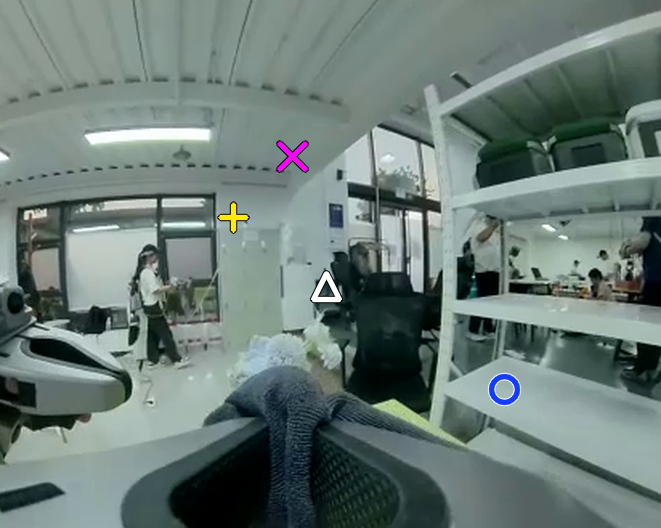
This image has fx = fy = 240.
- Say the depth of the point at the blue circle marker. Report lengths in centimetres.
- About 91 centimeters.
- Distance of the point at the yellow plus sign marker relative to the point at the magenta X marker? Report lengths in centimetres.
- ~137 centimeters
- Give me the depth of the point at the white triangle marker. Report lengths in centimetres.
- Looks like 413 centimeters.
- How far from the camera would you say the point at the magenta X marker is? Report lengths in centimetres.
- That's 359 centimeters.
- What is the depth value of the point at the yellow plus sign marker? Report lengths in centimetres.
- The depth is 385 centimeters.
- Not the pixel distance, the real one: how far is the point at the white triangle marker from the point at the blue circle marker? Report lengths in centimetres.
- That's roughly 334 centimeters.
